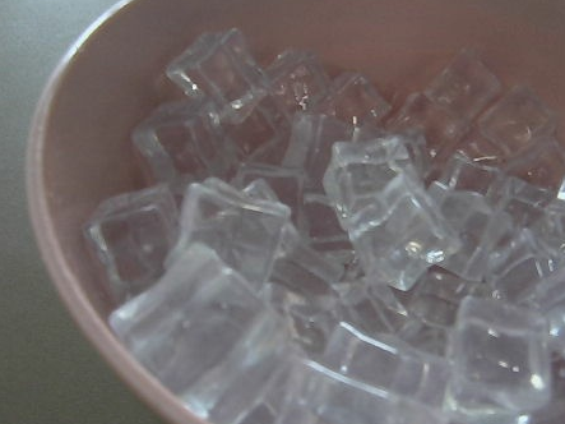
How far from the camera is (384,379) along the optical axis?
0.135 metres

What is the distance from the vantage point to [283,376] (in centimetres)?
11.9

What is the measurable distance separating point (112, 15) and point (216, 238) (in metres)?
0.069

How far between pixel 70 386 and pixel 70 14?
0.768ft

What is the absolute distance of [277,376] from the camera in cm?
11.9

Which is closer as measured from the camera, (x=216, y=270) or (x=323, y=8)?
(x=216, y=270)

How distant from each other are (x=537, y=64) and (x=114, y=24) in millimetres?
153

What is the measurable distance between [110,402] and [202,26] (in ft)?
0.417

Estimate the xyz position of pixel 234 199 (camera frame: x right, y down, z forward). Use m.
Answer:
(-0.013, -0.003, 0.162)

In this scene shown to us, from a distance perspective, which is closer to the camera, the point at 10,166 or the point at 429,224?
the point at 429,224

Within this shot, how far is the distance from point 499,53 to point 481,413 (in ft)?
0.486

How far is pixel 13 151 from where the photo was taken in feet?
0.900

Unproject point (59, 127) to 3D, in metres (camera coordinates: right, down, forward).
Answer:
(-0.053, -0.020, 0.147)

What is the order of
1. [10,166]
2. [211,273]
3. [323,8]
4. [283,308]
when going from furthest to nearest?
[10,166]
[323,8]
[283,308]
[211,273]

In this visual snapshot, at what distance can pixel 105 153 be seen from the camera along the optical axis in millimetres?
168

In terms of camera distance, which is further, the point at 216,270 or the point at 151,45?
the point at 151,45

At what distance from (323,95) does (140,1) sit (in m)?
0.075

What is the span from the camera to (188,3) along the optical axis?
0.633 ft

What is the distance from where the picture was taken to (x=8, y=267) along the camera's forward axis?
23.2cm

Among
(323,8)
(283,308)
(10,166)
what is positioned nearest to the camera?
(283,308)

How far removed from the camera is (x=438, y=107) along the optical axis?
0.230 m

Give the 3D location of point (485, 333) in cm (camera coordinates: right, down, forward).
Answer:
(4.9, 2.9, 14.0)

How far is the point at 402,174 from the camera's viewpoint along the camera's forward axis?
0.626 ft
